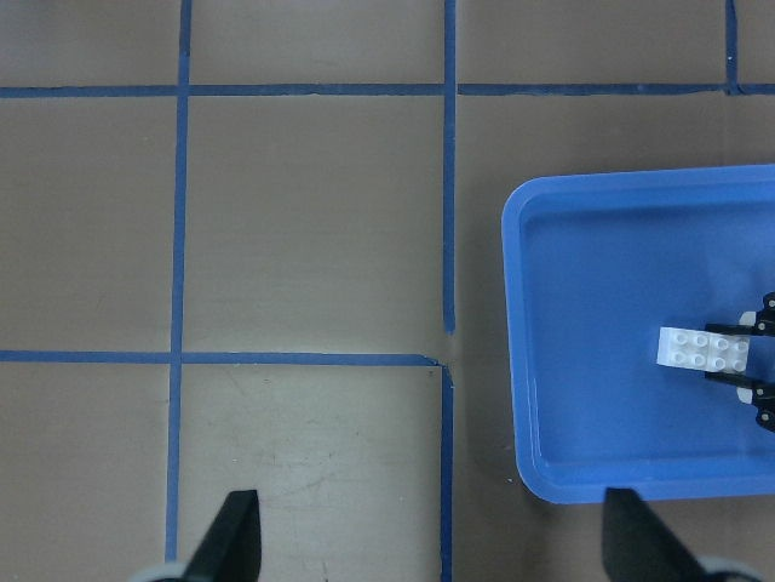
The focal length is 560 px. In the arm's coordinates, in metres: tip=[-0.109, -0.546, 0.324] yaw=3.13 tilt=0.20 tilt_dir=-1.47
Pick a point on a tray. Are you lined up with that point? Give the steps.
Tray: pixel (581, 304)
Where the gripper would land: (417, 389)
Gap right in the picture ≈ 0.143 m
Gap up in the picture ≈ 0.072 m
Picture right, in the arm's axes = (cos(yaw), sin(yaw)) = (cos(3.13), sin(3.13)) = (-1.000, 0.012)
Picture up, in the arm's axes = (-sin(yaw), cos(yaw)) = (-0.012, -1.000)
Move = gap right × picture right + gap up × picture up = 0.143 × (-1.000, 0.012) + 0.072 × (-0.012, -1.000) = (-0.144, -0.070) m
New position = tip + move = (-0.109, -0.546) + (-0.144, -0.070) = (-0.253, -0.616) m
Distance to move = √((-0.144)² + (-0.070)²) = 0.160 m
Lined up (within 0.02 m)? 0.160 ≥ 0.02, so no
